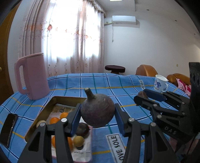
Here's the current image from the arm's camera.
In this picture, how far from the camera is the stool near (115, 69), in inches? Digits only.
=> 80.6
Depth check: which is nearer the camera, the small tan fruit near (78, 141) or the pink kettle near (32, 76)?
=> small tan fruit
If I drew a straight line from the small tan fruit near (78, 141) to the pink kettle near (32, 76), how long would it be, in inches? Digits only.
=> 12.6
